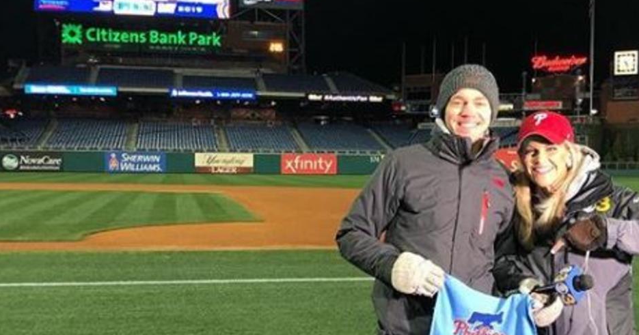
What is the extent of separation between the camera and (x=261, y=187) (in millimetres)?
31093

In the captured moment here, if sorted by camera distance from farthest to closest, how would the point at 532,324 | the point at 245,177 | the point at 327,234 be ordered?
the point at 245,177
the point at 327,234
the point at 532,324

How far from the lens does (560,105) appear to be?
7702 centimetres

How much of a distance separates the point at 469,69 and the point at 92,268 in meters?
8.21

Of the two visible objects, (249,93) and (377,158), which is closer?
(377,158)

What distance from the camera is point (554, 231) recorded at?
270 cm

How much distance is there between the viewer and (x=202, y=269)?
10089 millimetres

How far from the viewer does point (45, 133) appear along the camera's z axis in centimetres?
5376

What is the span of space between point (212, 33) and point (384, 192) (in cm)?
5658

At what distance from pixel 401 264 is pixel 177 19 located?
5488 cm

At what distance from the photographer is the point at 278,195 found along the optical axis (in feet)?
86.6

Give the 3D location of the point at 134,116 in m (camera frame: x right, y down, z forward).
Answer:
(-14.88, -4.14, 60.19)

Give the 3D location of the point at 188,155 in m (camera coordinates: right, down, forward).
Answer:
(-8.08, -0.72, 46.02)

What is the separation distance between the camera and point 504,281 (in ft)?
9.18

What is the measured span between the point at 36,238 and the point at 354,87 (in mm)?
51567

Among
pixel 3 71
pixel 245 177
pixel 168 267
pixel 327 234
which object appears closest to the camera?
pixel 168 267

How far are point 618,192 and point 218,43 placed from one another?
187ft

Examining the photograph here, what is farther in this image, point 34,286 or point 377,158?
point 377,158

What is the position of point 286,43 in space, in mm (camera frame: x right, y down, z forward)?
(-2744, -10237, 60805)

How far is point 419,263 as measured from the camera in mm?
2626

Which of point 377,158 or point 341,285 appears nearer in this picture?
point 341,285

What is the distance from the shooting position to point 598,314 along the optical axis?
2660 mm

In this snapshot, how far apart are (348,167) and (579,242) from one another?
4471 centimetres
